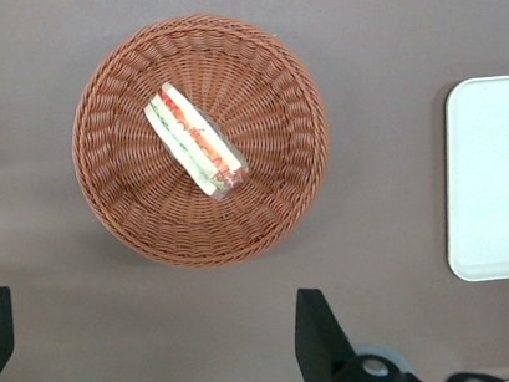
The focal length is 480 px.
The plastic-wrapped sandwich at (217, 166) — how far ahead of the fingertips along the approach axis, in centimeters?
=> 32.9 centimeters
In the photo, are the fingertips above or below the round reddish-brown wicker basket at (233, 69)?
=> below
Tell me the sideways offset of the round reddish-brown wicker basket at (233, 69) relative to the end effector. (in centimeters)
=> 6.3 centimeters to the right
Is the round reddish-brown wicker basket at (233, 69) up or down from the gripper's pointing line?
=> up
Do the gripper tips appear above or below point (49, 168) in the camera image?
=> below
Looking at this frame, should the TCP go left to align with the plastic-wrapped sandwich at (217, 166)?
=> no
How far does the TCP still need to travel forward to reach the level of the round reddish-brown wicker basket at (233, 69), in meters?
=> 0.439 meters
